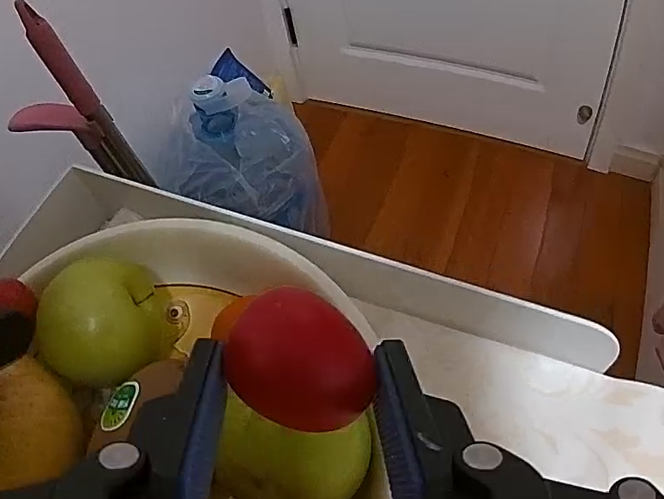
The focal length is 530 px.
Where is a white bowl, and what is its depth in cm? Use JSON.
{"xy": [186, 252], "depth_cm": 22.7}
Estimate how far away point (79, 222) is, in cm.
26.6
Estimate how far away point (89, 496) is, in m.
0.07
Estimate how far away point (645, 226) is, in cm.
100.4
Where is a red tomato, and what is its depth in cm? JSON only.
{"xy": [295, 360], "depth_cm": 10.9}
